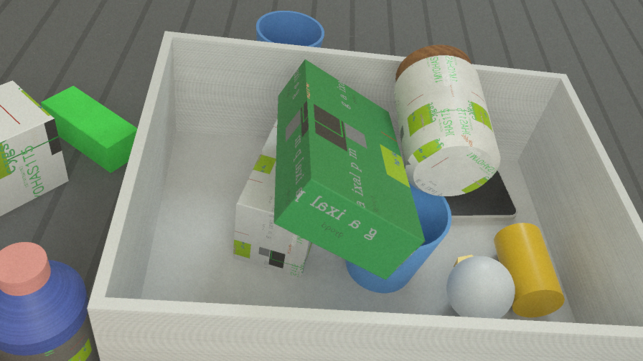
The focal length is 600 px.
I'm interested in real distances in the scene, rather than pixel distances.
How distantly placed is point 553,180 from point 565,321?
0.463ft

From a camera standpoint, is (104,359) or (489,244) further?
(489,244)

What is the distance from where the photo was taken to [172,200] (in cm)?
57.6

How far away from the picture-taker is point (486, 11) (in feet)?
3.055

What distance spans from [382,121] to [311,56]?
11.2cm

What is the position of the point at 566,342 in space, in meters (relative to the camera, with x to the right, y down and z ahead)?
(0.164, 0.109, 0.403)

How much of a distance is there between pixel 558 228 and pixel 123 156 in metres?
0.432

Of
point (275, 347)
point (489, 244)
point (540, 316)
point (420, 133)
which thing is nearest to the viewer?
point (275, 347)

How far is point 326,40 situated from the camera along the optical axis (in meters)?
0.811

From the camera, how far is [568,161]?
580mm

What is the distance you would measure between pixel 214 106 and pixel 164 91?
0.288ft

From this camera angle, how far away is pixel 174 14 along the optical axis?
0.802 metres

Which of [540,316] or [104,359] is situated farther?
[540,316]

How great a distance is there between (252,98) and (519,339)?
0.351 meters

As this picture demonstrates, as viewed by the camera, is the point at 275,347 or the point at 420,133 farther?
the point at 420,133

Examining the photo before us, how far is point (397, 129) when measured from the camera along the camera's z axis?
25.60 inches

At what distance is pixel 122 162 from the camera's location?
0.598 meters

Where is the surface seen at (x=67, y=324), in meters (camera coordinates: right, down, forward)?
(-0.159, 0.090, 0.376)

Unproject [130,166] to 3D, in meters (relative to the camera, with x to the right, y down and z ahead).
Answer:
(-0.139, -0.010, 0.441)

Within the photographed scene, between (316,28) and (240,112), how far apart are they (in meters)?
0.124

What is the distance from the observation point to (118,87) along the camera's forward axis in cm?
68.3

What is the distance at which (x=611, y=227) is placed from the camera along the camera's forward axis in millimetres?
504

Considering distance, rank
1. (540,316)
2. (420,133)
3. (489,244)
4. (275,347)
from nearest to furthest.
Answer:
(275,347), (420,133), (540,316), (489,244)
